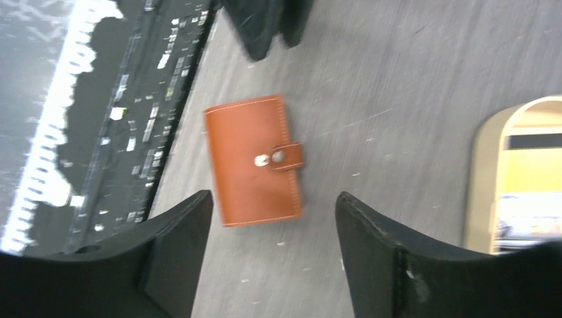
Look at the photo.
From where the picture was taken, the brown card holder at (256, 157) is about 23.9 cm away.
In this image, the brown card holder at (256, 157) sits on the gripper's left.
